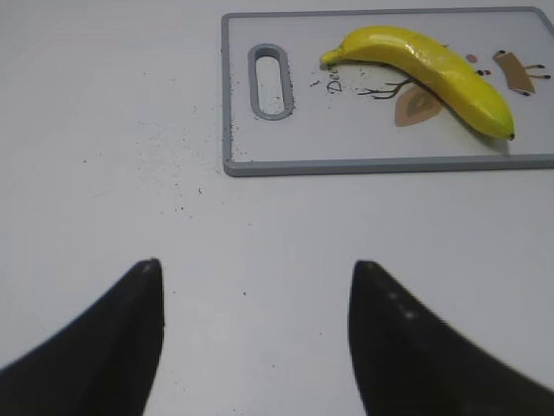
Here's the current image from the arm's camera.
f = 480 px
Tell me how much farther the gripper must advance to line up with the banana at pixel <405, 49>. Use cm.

37 cm

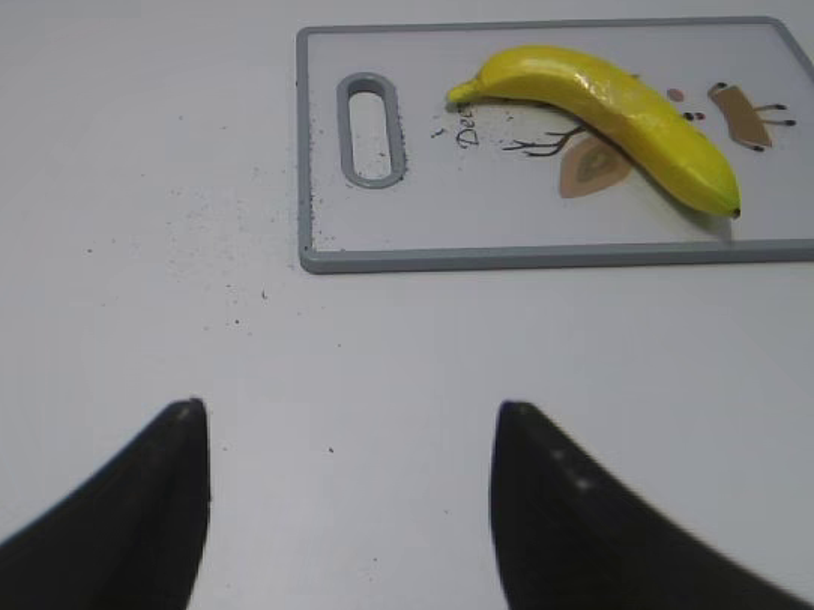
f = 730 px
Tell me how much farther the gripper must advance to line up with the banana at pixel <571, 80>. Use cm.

37 cm

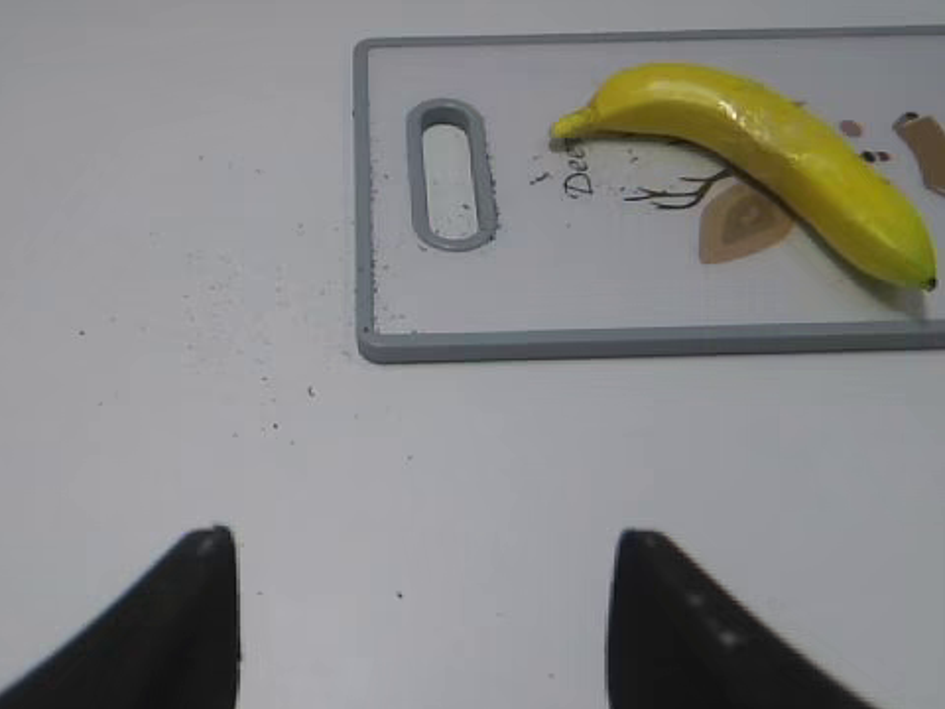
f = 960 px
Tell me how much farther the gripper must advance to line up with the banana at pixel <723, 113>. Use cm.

37 cm

